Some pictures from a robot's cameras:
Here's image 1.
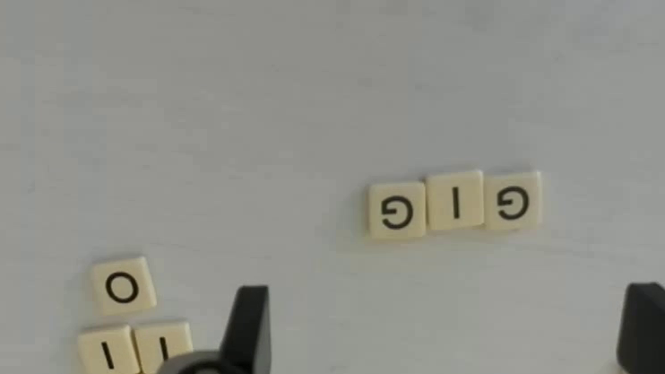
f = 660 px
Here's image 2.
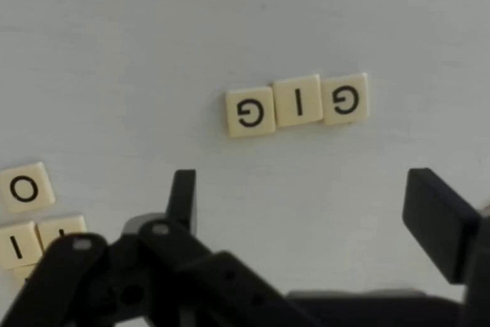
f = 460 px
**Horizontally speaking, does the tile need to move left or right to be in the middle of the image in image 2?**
Right.

